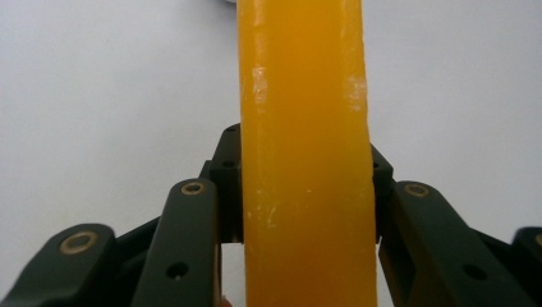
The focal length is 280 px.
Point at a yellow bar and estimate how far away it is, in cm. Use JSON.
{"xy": [307, 161], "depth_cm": 7.2}
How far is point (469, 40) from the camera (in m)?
0.22
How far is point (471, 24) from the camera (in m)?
0.23
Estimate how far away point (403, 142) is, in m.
0.20
